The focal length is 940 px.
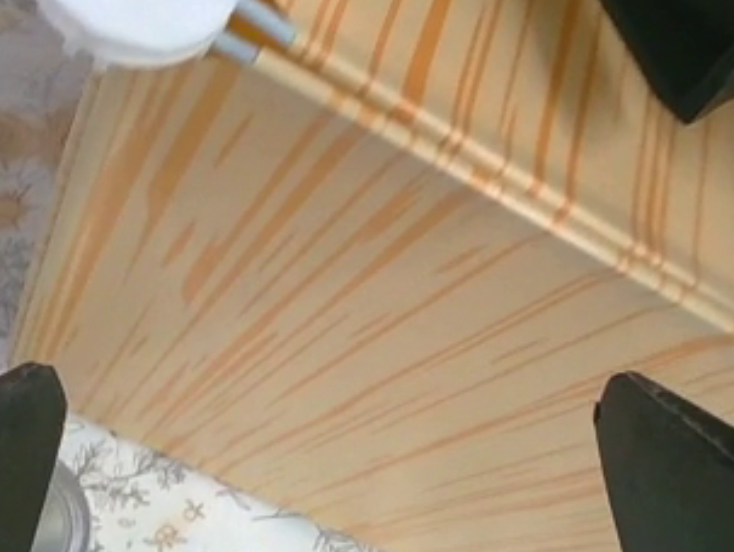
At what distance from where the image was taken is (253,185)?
206 mm

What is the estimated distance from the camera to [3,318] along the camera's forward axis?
0.43 meters

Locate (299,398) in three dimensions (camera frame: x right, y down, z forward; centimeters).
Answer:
(-2.3, 4.1, 31.6)

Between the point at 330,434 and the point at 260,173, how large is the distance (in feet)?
0.51

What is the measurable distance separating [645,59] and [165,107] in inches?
3.75

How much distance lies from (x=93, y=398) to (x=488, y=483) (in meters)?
0.17

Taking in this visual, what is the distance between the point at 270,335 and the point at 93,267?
56 mm

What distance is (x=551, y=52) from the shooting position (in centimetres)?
20.2

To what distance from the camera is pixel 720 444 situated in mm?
110

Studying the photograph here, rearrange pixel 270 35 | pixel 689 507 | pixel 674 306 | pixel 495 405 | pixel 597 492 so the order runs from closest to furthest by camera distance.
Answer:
1. pixel 689 507
2. pixel 270 35
3. pixel 674 306
4. pixel 495 405
5. pixel 597 492

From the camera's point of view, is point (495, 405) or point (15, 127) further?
point (15, 127)

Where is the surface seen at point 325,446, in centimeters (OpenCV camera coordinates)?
(-1.6, 6.4, 35.2)

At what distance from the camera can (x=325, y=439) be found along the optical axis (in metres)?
0.34

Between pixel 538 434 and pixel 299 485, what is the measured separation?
0.531 ft

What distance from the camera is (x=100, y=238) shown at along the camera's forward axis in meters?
0.26

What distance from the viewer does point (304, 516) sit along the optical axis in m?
0.46

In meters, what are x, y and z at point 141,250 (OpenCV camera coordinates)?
(-0.061, -0.007, 0.255)

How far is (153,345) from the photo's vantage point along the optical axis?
1.040 feet

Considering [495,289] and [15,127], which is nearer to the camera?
[495,289]

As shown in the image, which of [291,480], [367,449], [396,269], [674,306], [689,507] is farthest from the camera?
[291,480]

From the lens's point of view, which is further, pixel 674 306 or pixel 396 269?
pixel 396 269

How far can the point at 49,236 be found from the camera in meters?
0.27

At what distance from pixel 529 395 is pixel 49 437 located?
0.463ft
